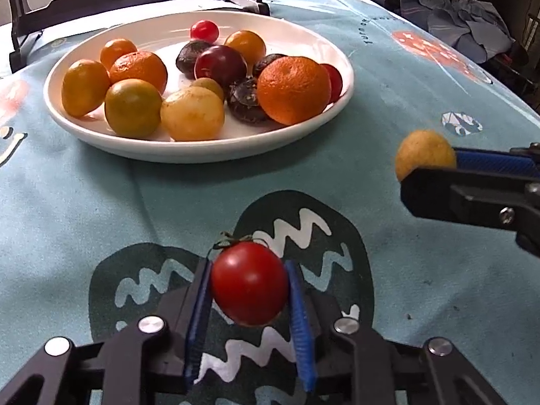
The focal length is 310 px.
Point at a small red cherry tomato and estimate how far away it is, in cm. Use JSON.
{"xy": [248, 278], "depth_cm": 10.1}
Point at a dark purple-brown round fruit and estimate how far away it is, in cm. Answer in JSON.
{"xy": [186, 61], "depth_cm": 24.8}
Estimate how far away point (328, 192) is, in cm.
18.6
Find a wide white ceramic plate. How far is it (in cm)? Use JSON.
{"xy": [163, 36], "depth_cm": 31.3}
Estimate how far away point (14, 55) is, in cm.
28.6
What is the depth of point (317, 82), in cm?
17.2
